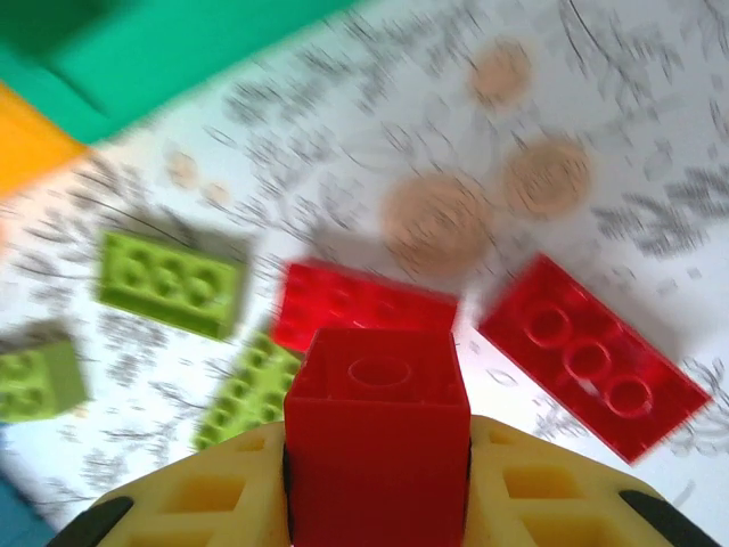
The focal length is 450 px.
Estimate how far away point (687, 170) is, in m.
0.141
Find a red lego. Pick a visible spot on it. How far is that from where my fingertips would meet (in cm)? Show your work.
Where the fingertips would meet: pixel (373, 442), depth ~ 9.3 cm
Red lego: pixel (378, 410), depth ~ 7.4 cm
Ahead = object depth - fingertip depth = 7.4 - 9.3 = -1.9 cm
Right of the fingertips ~ 0.1 cm
Down from the fingertips ~ -1.3 cm
Straight-line distance = sqrt(ahead**2 + right**2 + down**2) = sqrt((-1.9)**2 + 0.1**2 + (-1.3)**2) = 2.3 cm
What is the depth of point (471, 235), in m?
0.160
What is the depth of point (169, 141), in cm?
18.4
